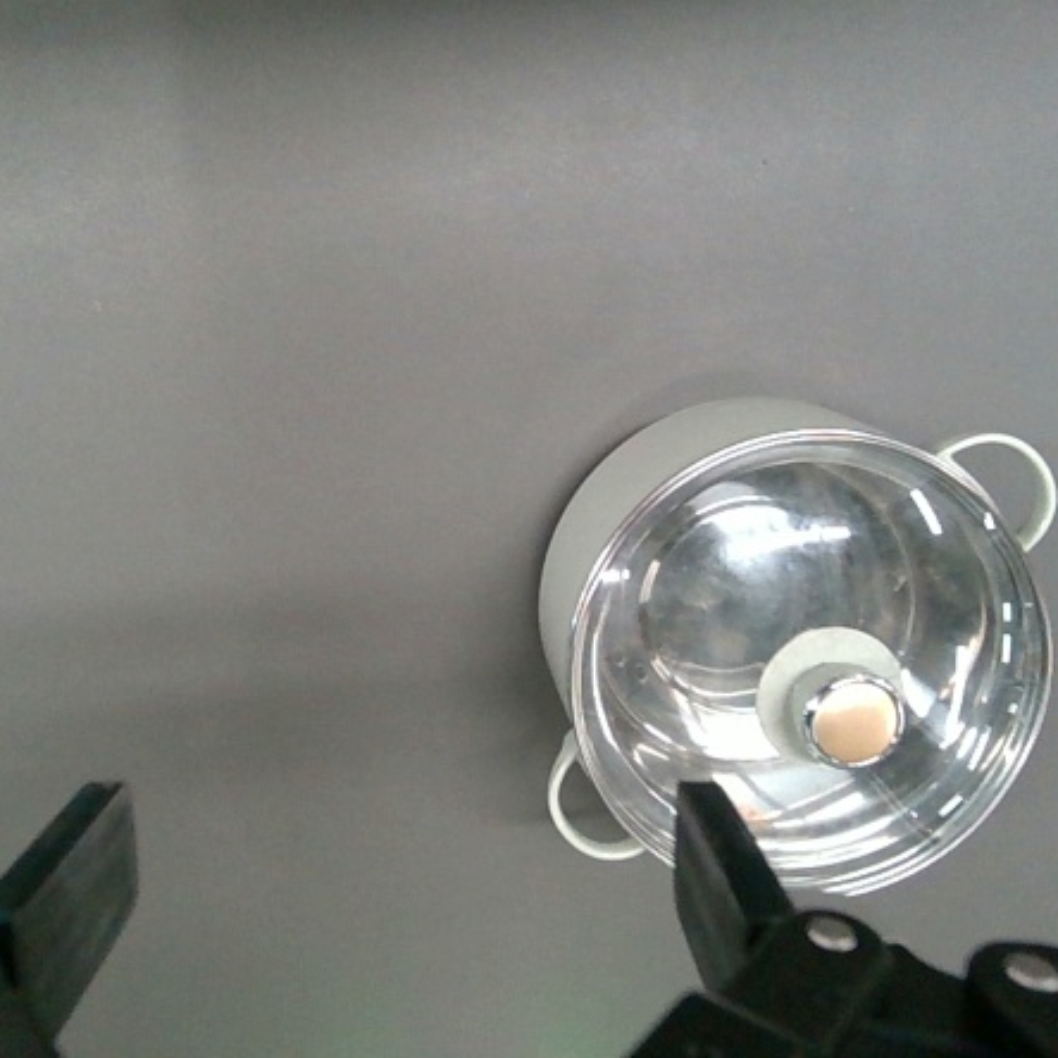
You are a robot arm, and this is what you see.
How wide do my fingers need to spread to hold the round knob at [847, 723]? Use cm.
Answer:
4.0 centimetres
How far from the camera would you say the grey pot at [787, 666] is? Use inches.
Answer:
16.8 inches
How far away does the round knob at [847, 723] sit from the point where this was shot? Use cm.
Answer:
40.2 centimetres
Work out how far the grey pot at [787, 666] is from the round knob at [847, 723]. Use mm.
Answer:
36 millimetres
